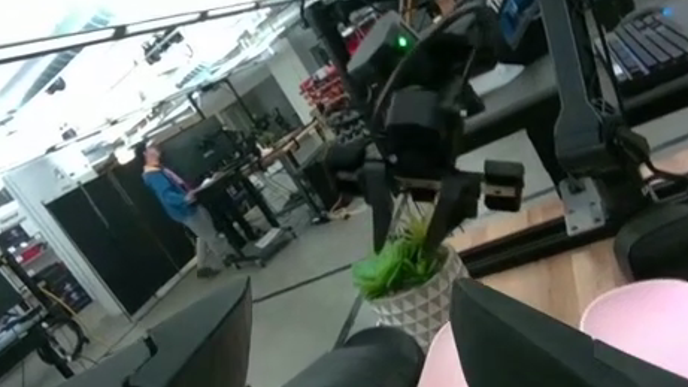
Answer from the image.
How far apart are the fingertips and the pink slide at (660,320)? (in cm) Round it. Answer: 25
